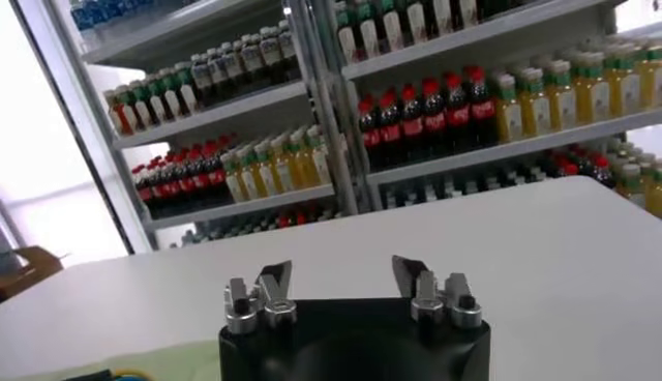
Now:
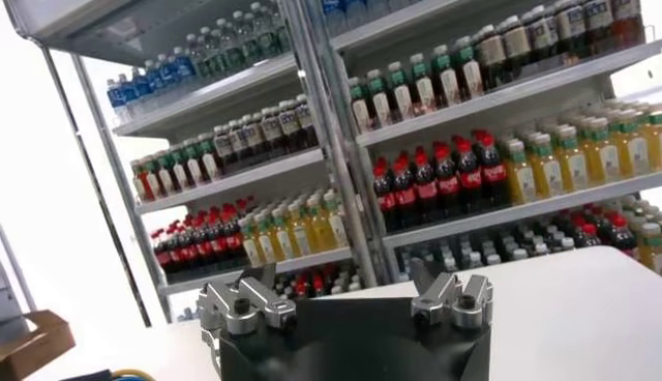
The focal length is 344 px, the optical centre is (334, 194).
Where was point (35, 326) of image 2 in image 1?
[26, 262]
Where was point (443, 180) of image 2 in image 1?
[429, 116]
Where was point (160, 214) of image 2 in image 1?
[141, 150]
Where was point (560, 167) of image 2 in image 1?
[549, 104]
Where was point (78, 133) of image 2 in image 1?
[43, 60]
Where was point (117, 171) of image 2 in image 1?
[92, 103]
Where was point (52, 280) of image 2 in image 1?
[38, 217]
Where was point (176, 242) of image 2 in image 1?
[158, 178]
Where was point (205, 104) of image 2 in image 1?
[181, 29]
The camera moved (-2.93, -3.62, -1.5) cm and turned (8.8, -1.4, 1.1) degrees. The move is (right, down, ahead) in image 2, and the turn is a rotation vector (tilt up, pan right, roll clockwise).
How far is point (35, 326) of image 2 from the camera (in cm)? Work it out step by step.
Same point in image 1: (26, 262)
Lens distortion: small
Corrected for the turn = (26, 262) rotated by (-8.8, 1.4, -1.1) degrees = (30, 323)
Disparity in x = 30 - 35 = -5 px, too small to triangulate
Depth by eye ~ 264.5 cm
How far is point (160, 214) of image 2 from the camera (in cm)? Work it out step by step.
Same point in image 1: (141, 150)
Lens distortion: small
Corrected for the turn = (141, 150) rotated by (-8.8, 1.4, -1.1) degrees = (153, 207)
Disparity in x = 153 - 160 = -7 px, too small to triangulate
Depth by eye ~ 212.1 cm
